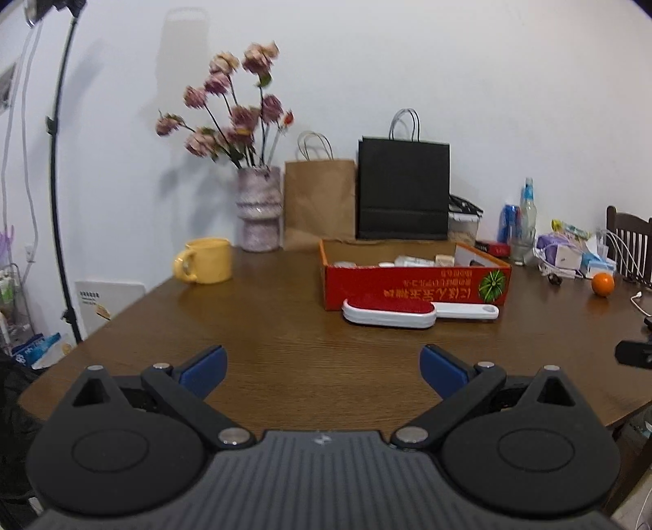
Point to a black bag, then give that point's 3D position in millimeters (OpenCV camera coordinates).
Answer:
(404, 190), at (216, -225, 789)

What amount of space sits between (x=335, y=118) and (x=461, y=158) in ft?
1.369

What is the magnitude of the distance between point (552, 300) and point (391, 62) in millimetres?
813

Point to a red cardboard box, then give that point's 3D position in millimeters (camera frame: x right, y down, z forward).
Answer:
(416, 285), at (140, 20, 453)

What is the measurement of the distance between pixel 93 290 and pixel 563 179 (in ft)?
6.385

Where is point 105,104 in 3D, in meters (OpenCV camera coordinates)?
(-0.854, -0.653, 0.817)

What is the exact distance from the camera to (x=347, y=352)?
0.350 m

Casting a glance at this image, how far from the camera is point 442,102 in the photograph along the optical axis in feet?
2.637

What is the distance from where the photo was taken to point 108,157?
2.884 ft

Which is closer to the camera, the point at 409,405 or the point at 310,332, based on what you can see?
the point at 409,405

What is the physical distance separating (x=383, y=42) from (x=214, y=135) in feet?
1.988

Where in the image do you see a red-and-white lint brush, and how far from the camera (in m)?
(412, 315), 0.394 m

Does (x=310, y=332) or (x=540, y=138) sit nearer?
(x=310, y=332)

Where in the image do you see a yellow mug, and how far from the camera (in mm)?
(206, 261), 564 mm

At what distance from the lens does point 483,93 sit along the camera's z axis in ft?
2.567

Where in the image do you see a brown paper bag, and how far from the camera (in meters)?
[320, 204], 0.851 meters

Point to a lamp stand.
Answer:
(53,171)

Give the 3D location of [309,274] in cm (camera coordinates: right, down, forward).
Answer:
(-3.3, 0.5, 64.8)

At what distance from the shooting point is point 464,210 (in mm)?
804

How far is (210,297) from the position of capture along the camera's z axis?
50.9 centimetres

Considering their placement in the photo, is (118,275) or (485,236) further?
(118,275)

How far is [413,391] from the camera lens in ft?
0.905

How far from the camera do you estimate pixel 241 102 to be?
2.724 ft
